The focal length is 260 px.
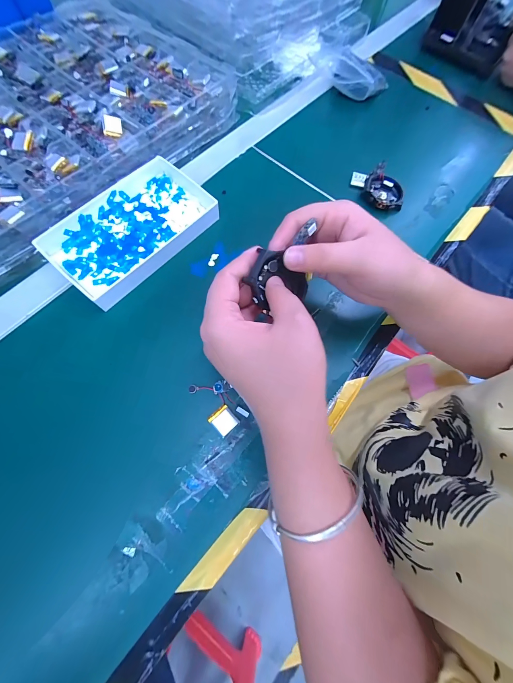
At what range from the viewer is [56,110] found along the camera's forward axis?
322 mm

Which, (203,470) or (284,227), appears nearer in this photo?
(284,227)

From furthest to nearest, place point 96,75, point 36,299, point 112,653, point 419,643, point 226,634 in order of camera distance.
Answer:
point 226,634 > point 96,75 > point 36,299 > point 112,653 > point 419,643

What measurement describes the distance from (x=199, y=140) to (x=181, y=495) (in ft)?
1.391

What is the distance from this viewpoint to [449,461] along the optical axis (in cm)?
20.8

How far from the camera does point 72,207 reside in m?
0.292

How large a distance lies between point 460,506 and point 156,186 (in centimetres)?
41.5

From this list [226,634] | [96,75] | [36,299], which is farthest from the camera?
[226,634]

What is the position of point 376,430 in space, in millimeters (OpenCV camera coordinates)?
(135, 100, 296)

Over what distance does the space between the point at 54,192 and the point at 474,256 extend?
29.06 inches

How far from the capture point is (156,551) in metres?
0.212

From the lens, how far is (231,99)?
353 mm

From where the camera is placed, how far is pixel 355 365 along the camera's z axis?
270 mm

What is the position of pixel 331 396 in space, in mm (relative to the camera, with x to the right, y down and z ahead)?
(74, 55, 260)

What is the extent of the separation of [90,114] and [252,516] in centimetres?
47.5

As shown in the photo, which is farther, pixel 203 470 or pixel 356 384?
pixel 356 384

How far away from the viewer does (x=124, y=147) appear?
0.987 ft

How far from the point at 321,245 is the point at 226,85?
1.036 feet

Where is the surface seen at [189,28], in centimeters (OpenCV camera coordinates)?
(-9.8, -46.0, 38.6)

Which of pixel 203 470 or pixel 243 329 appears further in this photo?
pixel 203 470

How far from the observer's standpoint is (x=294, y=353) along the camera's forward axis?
0.512 feet

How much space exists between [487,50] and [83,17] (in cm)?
63.9

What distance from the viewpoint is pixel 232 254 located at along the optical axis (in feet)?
1.013
